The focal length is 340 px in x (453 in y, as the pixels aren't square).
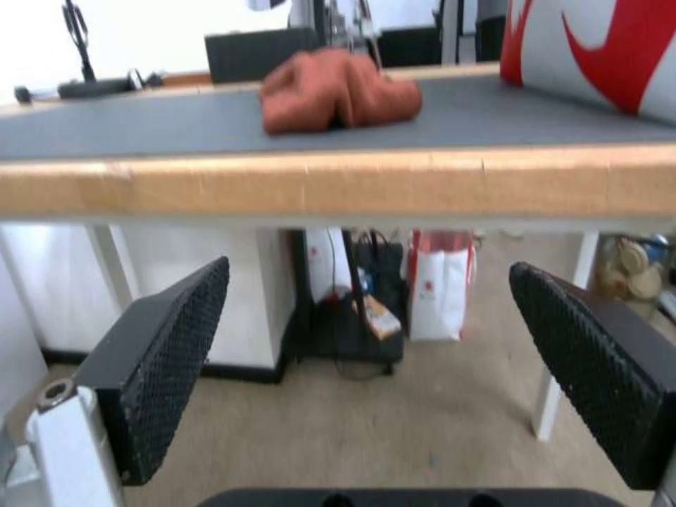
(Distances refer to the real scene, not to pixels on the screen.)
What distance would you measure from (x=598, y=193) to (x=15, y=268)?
64.20 inches

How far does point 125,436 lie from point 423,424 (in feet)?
3.366

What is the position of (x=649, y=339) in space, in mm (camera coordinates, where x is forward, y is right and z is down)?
(82, 75, 15)

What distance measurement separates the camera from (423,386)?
1104 mm

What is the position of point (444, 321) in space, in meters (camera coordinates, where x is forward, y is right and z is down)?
(1.247, 0.389, 0.182)

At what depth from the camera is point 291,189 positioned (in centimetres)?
20.9

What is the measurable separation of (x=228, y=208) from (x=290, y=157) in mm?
47

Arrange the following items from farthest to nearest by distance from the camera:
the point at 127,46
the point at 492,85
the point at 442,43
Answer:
1. the point at 442,43
2. the point at 127,46
3. the point at 492,85

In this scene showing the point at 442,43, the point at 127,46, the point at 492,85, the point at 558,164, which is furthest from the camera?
the point at 442,43

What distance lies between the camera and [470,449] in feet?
3.039

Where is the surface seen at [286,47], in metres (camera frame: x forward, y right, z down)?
(0.712, -0.108, -0.325)

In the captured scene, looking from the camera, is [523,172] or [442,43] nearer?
[523,172]

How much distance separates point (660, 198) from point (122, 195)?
1.043 ft

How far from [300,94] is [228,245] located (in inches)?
32.00

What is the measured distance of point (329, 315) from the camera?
1291 millimetres

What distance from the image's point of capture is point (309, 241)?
1171 millimetres

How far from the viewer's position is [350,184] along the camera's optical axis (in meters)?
0.201

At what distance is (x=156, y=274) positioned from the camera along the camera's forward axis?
110.4 cm

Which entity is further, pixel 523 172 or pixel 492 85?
pixel 492 85

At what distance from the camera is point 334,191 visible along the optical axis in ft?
0.669

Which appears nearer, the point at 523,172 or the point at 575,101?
the point at 523,172

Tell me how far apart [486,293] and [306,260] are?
0.787m

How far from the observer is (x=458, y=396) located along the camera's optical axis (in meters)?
1.060
